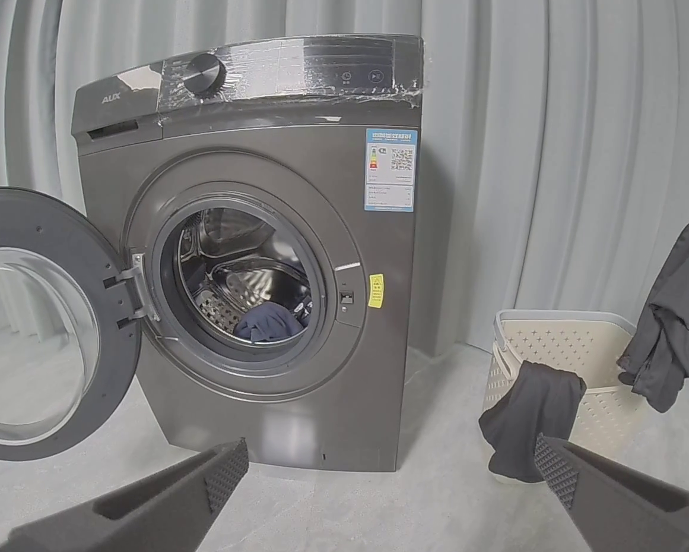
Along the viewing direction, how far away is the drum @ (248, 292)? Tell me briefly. Around 856mm.
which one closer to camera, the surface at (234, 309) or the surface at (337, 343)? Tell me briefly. The surface at (337, 343), by the look of it.
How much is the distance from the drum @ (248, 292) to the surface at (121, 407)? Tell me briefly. approx 566mm
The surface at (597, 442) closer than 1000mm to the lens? yes
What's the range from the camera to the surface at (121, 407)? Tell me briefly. 818mm or so.
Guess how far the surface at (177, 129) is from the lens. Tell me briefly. 405mm or so.
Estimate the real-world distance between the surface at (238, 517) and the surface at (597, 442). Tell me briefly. ~798mm
